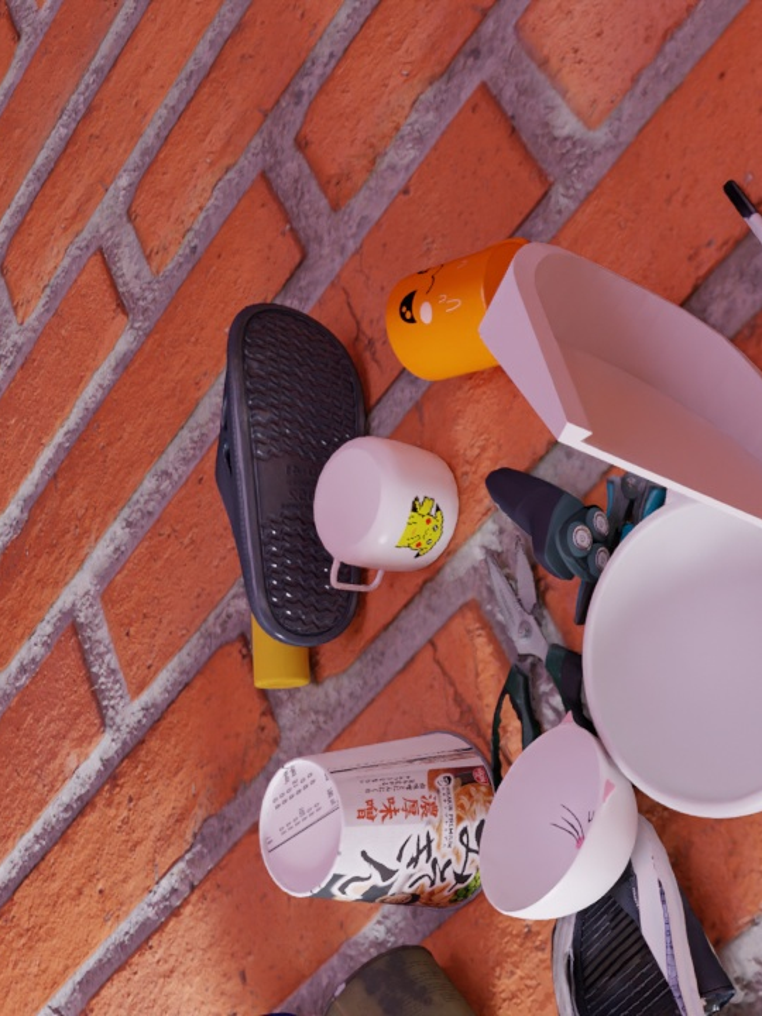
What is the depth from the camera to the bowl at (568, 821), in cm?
76.6
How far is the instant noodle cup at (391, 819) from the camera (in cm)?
86.0
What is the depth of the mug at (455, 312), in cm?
90.6
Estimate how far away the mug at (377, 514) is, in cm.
94.0
